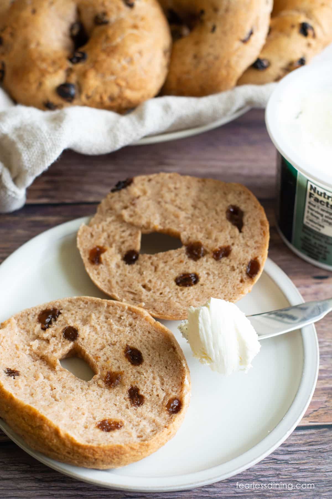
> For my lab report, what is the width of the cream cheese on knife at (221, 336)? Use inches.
1.5 inches
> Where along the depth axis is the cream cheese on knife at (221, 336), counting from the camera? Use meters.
0.338 meters
